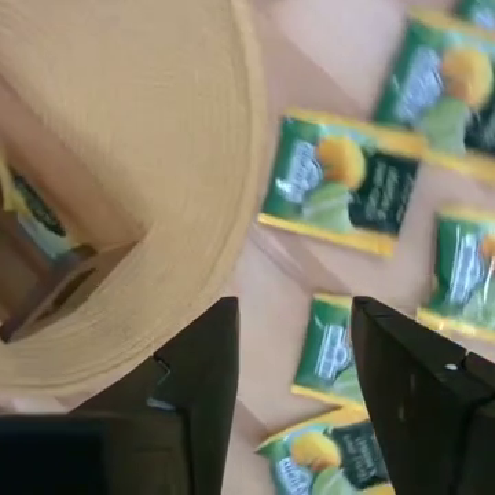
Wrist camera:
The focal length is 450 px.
The separation between the fingertips and the green sachet at (322, 349) measures 6.3 inches.
